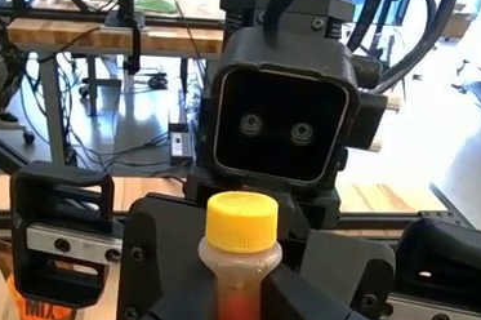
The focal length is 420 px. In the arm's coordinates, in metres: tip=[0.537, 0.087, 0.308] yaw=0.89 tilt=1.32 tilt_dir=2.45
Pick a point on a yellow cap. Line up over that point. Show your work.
Yellow cap: at (240, 223)
Going straight down, the gripper lands at: (246, 282)
Error right in the picture ≈ -0.004 m
Error up in the picture ≈ -0.006 m, ignoring height (the point only appears above the landing spot because of the viewpoint)
Picture right, in the arm's axes = (cos(yaw), sin(yaw)) = (cos(0.89), sin(0.89)) = (0.629, 0.777)
Picture up, in the arm's axes = (-sin(yaw), cos(yaw)) = (-0.777, 0.629)
Move = error right * picture right + error up * picture up = -0.004 * (0.629, 0.777) + (-0.006) * (-0.777, 0.629) = (0.002, -0.007) m
Goal = tip + move = (0.537, 0.087) + (0.002, -0.007) = (0.539, 0.080) m
Length of the move = sqrt(0.002^2 + (-0.007)^2) = 0.007 m
Lined up to begin with (within 0.02 m)? 0.007 < 0.02, so yes
